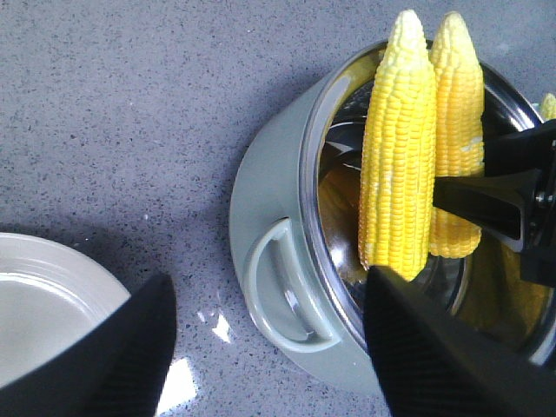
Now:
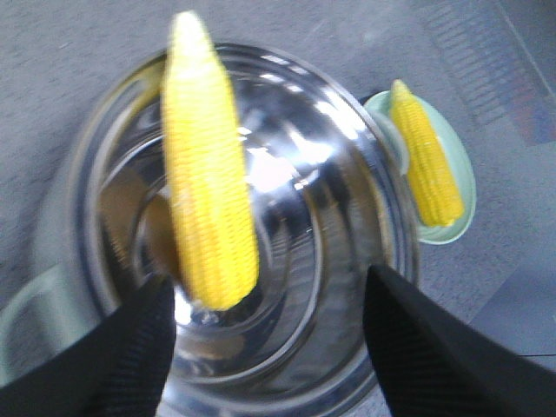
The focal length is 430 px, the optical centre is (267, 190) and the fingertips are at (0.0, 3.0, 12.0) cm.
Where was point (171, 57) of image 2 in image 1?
[390, 49]
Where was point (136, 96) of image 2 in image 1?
[355, 79]
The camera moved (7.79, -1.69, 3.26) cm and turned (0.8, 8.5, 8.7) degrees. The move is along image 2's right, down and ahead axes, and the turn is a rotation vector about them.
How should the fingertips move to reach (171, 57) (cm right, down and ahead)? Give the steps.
In image 1: (390, 49)
Lens distortion: small
Corrected for the turn = (390, 49) rotated by (-0.8, -8.5, -8.7) degrees = (302, 48)
Parallax in x = 302 − 171 = 131 px
Pixels from centre = 302 − 267 = 35 px
Depth = (focal length × move right − pixels from centre × move ahead) ÷ parallax = (430 × 7.79 − 35 × 3.26) ÷ 131 = (3349.7 − 114.1) ÷ 131 = 3235.6 ÷ 131 = 24.7 cm
Right of the camera = (x − centre x) × depth ÷ focal length = (171 − 267) × 24.7 ÷ 430 = -5.5 cm
Down from the camera = (y − centre y) × depth ÷ focal length = (57 − 190) × 24.7 ÷ 430 = -7.6 cm
Offset = (right, down, depth) − fingertips = (-5.5, -7.6, 24.7) − (0.0, 3.0, 12.0) = (-5.5, -10.6, 12.7) cm
Between the fingers? no
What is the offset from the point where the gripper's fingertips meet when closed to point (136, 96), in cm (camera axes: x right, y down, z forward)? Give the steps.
In image 1: (355, 79)
Lens distortion: small
Corrected for the turn = (355, 79) rotated by (-0.8, -8.5, -8.7) degrees = (273, 80)
Parallax in x = 273 − 136 = 137 px
Pixels from centre = 273 − 267 = 6 px
Depth = (focal length × move right − pixels from centre × move ahead) ÷ parallax = (430 × 7.79 − 6 × 3.26) ÷ 137 = (3349.7 − 19.56) ÷ 137 = 3330.14 ÷ 137 = 24.3 cm
Right of the camera = (x − centre x) × depth ÷ focal length = (136 − 267) × 24.3 ÷ 430 = -7.4 cm
Down from the camera = (y − centre y) × depth ÷ focal length = (96 − 190) × 24.3 ÷ 430 = -5.3 cm
Offset = (right, down, depth) − fingertips = (-7.4, -5.3, 24.3) − (0.0, 3.0, 12.0) = (-7.4, -8.3, 12.3) cm
Between the fingers? no
